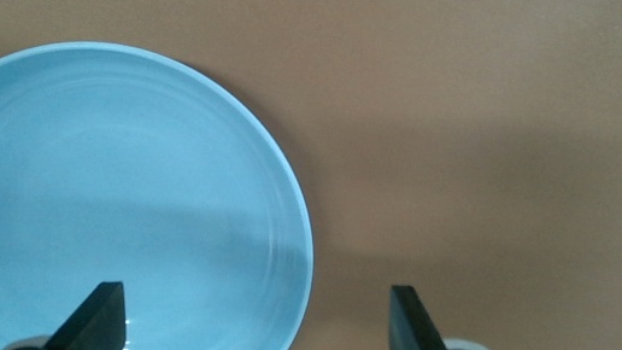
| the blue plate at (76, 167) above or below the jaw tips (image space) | above |
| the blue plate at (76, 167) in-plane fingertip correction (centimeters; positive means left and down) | [9.5, -3.2] |
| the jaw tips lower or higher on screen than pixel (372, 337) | higher |
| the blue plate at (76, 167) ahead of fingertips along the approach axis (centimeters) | 7.2 |
